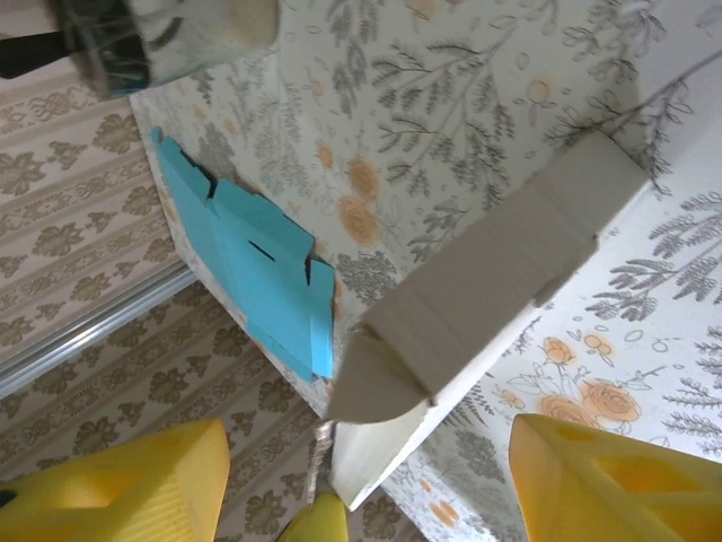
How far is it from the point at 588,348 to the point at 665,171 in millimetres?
108

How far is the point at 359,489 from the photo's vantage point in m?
0.210

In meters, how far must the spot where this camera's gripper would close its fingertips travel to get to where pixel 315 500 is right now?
0.199

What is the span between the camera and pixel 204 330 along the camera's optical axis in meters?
0.870

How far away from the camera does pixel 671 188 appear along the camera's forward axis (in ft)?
0.534

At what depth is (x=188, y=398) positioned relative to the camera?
79.8 cm

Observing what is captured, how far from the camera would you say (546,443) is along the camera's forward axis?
76 millimetres

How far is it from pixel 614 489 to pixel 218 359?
85.6 centimetres

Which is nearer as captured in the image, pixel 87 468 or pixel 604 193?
pixel 87 468

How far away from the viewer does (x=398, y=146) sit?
255mm

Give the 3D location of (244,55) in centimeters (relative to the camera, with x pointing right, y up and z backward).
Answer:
(-7.8, 13.9, -28.4)

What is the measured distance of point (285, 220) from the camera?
1.342 ft

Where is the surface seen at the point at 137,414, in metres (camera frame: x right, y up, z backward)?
(-0.400, -0.253, -0.768)

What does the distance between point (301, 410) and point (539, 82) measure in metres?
0.750

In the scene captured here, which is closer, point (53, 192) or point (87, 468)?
point (87, 468)

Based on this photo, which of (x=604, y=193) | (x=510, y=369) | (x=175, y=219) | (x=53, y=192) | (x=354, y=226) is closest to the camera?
(x=604, y=193)

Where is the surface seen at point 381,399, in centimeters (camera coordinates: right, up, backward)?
(0.4, -3.0, -10.2)

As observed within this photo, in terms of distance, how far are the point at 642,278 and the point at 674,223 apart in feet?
0.101

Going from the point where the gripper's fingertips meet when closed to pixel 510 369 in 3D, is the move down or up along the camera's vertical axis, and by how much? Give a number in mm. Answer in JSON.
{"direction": "down", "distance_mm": 31}

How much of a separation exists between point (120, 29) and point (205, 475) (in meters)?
0.221

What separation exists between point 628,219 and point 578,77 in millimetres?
61

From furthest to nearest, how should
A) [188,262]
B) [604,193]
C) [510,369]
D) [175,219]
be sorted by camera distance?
[188,262] → [175,219] → [510,369] → [604,193]

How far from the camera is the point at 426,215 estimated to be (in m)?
0.270

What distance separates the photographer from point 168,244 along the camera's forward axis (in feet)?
2.778

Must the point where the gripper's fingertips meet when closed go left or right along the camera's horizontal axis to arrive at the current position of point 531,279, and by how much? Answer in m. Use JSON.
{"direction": "right", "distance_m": 0.047}

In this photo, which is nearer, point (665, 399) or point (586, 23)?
point (586, 23)

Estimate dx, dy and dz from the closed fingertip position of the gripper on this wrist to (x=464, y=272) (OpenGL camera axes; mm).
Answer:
(26, 35, -27)
